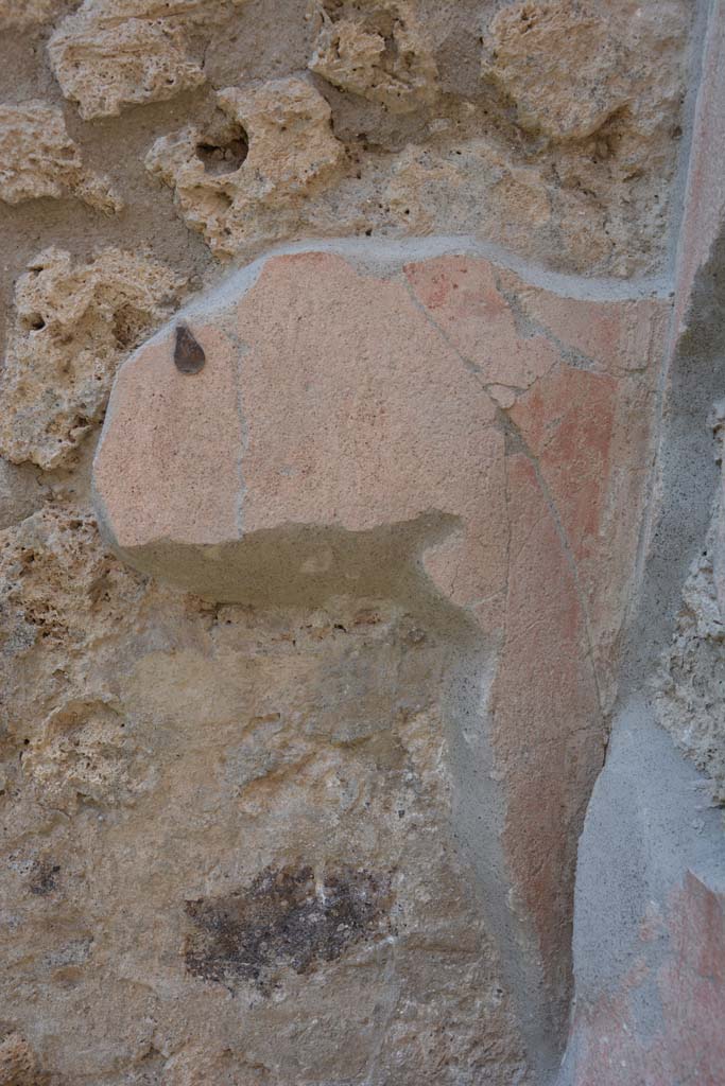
**Compute the depth of the porous limestone block at (251, 162) in camera coordinates.
a. 1.2 m b. 0.7 m c. 2.1 m**
a. 1.2 m

**Determine whether the porous limestone block at (251, 162) is narrower than 0.056 m.
a. Yes b. No**
b. No

